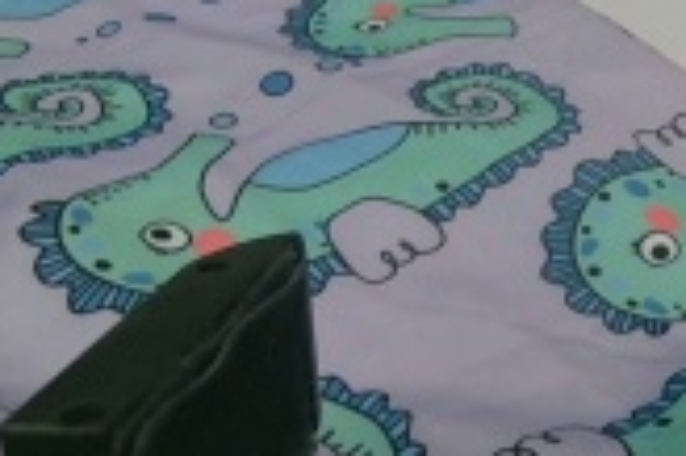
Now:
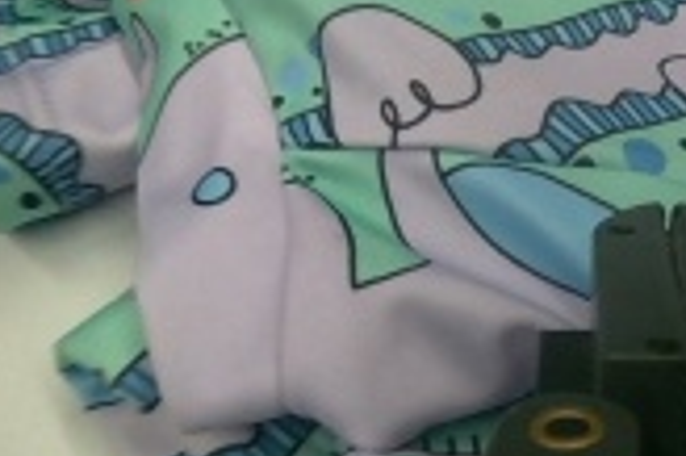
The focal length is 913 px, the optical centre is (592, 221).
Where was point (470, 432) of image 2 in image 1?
out of view
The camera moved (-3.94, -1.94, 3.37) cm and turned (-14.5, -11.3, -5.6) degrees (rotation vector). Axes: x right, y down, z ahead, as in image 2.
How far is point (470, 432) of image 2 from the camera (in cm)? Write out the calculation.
Same point in image 1: out of view, so can't triangulate
Depth by eye ≈ 10.1 cm
